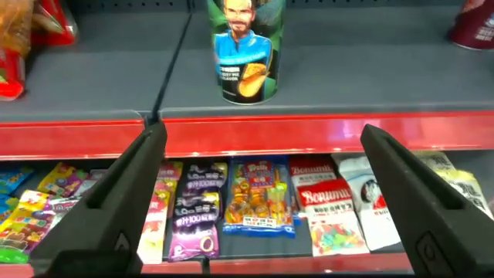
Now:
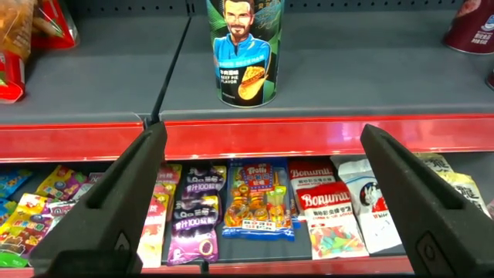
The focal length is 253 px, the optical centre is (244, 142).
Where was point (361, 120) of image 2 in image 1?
[362, 118]
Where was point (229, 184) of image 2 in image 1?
[230, 181]
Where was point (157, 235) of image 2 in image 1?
[158, 231]
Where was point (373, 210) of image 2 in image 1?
[374, 207]
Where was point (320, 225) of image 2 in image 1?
[321, 222]
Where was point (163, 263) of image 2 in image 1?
[164, 259]
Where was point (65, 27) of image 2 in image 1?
[65, 23]
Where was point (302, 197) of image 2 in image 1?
[303, 194]
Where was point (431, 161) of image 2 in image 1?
[433, 159]
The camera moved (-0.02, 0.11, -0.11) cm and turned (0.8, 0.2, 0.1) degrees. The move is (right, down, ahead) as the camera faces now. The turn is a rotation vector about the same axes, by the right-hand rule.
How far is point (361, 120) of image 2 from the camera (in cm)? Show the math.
Same point in image 1: (362, 118)
Lens distortion: small
Corrected for the turn = (362, 118) rotated by (-0.8, -0.2, -0.1) degrees = (361, 121)
Disparity in y = 121 - 120 = 1 px, too small to triangulate
Estimated depth: about 23.4 cm
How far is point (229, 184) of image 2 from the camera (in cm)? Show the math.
Same point in image 1: (230, 181)
Lens distortion: small
Corrected for the turn = (230, 181) rotated by (-0.8, -0.2, -0.1) degrees = (229, 185)
Disparity in y = 185 - 184 = 1 px, too small to triangulate
Estimated depth: about 63.0 cm
